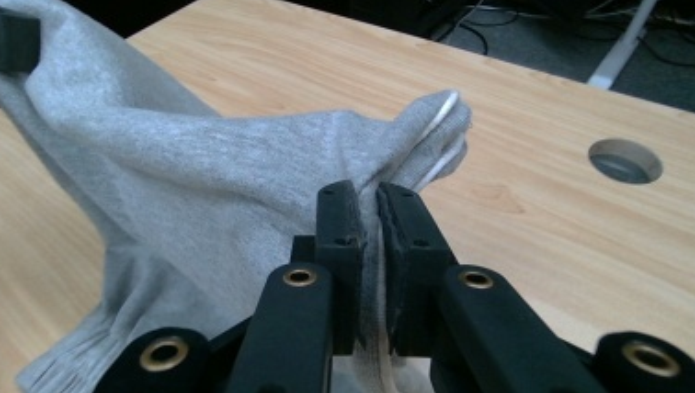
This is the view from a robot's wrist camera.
depth of the cloth @ column 171, row 168
Round it. Answer: ~5 inches
depth of point column 596, row 149
Round it. Answer: ~13 inches
depth of point column 675, row 72
Round it. Answer: ~56 inches
depth of point column 2, row 265
Round it. Answer: ~11 inches
depth of point column 52, row 219
Round it. Answer: ~12 inches
depth of point column 589, row 68
Round it. Answer: ~58 inches
